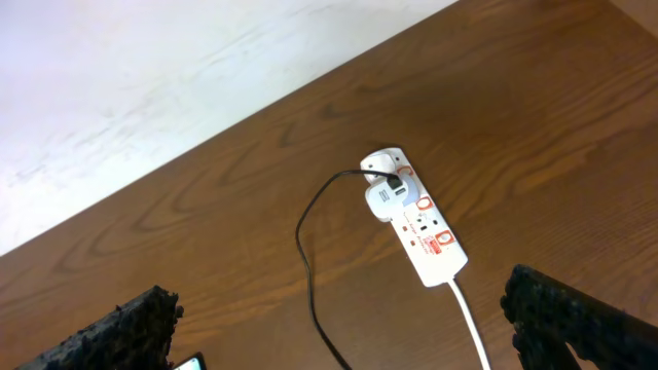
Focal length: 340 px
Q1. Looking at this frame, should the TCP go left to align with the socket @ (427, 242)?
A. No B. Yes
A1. A

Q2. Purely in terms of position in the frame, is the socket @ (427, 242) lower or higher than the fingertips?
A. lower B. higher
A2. B

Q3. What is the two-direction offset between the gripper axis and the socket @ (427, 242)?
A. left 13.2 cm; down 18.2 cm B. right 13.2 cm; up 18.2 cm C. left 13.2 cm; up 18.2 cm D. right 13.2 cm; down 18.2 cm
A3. D

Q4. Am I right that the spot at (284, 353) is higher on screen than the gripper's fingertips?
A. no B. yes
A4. A

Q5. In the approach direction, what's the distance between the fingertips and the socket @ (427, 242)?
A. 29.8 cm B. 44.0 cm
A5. A

